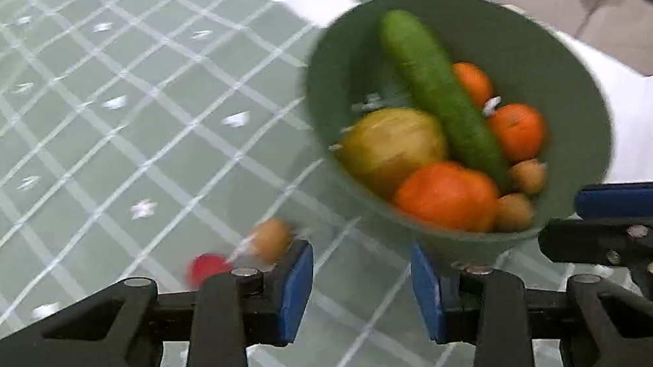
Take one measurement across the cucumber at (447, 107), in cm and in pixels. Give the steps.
Actual span ~ 12.6 cm
Opposite edges: (391, 10), (486, 174)
Span in pixels = sqrt((486 - 391)**2 + (174 - 10)**2) = 190 px
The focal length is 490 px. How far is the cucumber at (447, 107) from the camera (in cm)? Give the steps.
Depth = focal length * actual span / span in pixels = 490 * 12.6 / 190 = 32.5 cm
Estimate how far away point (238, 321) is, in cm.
8.4
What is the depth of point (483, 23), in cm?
34.9
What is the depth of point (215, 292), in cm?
9.5
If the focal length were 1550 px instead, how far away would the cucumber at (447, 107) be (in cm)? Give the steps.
Depth = focal length * actual span / span in pixels = 1550 * 12.6 / 190 = 102.8 cm
